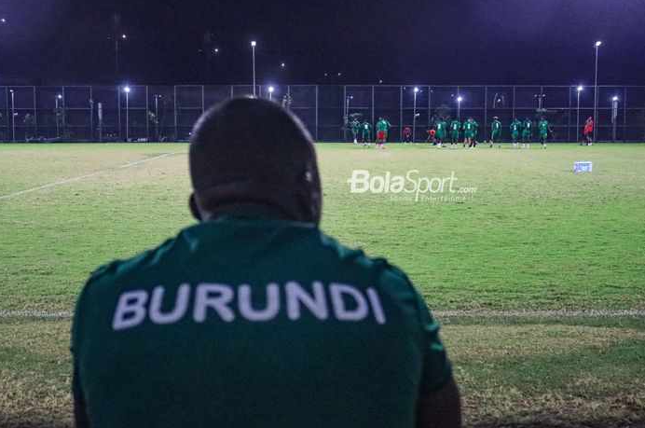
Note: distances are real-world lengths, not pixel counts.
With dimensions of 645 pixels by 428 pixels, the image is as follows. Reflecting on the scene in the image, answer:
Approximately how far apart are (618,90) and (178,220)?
54929mm

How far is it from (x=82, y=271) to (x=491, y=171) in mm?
16712

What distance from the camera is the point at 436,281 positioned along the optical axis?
25.6ft

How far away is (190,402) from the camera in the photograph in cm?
133

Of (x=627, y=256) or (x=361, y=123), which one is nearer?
(x=627, y=256)

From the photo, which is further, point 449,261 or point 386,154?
point 386,154

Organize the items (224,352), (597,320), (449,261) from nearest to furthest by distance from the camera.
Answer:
(224,352)
(597,320)
(449,261)

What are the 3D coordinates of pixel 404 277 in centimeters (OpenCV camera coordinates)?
(16, 12, 154)

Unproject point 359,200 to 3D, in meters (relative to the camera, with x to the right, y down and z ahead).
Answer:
(0.70, -0.27, 15.18)

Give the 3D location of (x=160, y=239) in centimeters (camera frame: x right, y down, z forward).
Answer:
(-209, 32, 1031)

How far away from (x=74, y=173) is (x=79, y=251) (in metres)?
12.8

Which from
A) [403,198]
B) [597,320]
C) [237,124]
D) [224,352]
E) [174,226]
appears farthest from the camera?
[403,198]

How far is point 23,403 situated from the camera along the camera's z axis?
415 cm

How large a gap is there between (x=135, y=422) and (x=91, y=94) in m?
61.7

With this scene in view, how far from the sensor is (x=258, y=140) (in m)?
1.53

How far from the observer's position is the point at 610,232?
11169 millimetres

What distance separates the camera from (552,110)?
196 feet

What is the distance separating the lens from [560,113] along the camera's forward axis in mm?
59762

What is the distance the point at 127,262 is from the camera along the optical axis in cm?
150

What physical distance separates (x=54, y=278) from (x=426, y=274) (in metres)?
3.72

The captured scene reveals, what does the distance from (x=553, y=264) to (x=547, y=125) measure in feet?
153

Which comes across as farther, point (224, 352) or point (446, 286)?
point (446, 286)

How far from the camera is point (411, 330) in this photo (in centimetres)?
143
